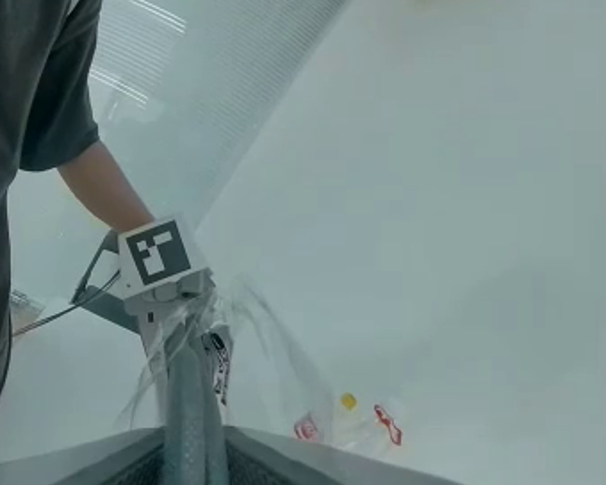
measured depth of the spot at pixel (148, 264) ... 21.9 cm.
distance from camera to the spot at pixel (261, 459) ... 6.8 cm.
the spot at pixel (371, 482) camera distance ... 6.2 cm.
